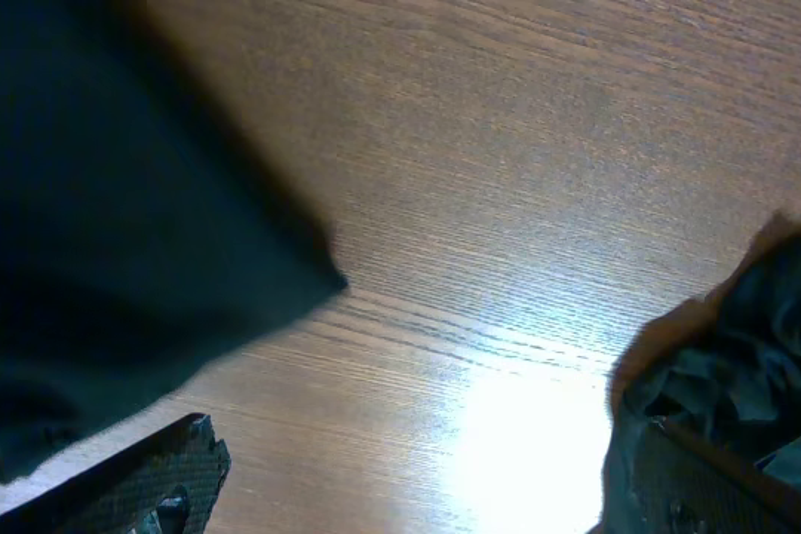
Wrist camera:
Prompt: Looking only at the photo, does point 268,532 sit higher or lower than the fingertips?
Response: Lower.

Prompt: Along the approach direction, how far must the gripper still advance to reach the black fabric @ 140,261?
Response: 16.2 cm.

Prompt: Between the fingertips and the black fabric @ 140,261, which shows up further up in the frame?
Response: The black fabric @ 140,261.

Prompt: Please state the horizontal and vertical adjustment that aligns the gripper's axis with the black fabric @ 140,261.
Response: 15.6 cm to the left / 3.4 cm down.

